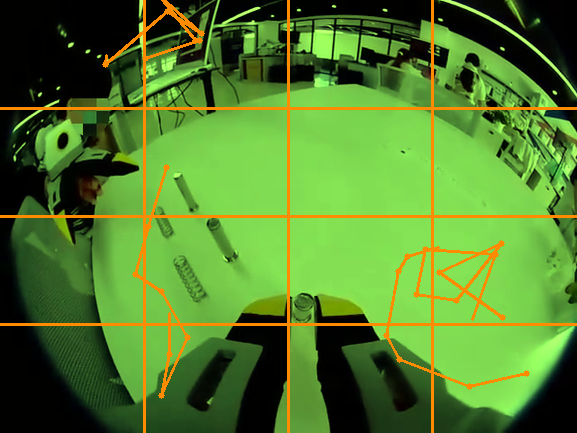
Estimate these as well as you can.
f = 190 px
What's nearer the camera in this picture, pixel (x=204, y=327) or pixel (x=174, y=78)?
The nearer to the camera, of pixel (x=204, y=327) and pixel (x=174, y=78), is pixel (x=204, y=327).

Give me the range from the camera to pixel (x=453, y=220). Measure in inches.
From the lens, pixel (x=453, y=220) is about 8.8 inches away.

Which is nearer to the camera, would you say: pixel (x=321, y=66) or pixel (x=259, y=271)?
Looking at pixel (x=321, y=66) and pixel (x=259, y=271), the camera sits closer to pixel (x=259, y=271).

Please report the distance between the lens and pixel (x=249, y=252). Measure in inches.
In camera coordinates, pixel (x=249, y=252) has a depth of 7.6 inches.

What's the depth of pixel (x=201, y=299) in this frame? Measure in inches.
Along the camera's viewing axis, pixel (x=201, y=299) is 6.1 inches out.

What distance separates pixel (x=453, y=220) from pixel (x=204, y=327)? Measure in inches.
Pixel (x=453, y=220) and pixel (x=204, y=327) sit about 14.0 inches from each other.

